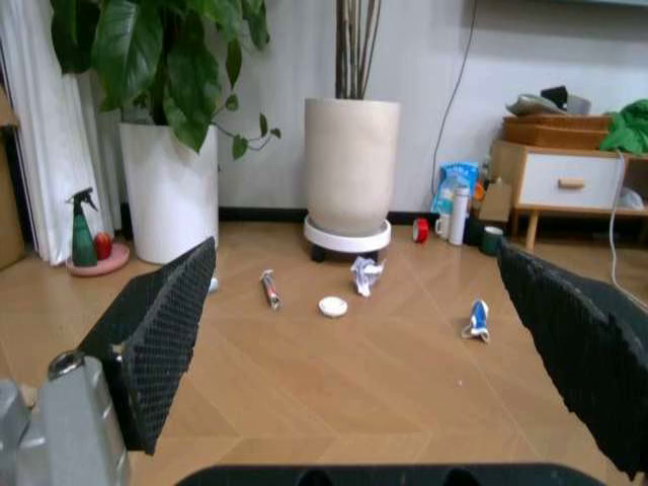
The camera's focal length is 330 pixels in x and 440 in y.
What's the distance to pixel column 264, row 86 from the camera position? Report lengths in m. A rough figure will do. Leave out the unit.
1.67
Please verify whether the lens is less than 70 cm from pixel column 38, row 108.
no
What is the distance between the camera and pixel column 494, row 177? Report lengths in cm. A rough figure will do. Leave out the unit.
172
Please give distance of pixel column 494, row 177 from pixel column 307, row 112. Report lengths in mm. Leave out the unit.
1058
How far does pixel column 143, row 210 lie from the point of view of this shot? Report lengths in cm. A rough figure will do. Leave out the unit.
128
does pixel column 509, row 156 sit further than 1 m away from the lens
yes
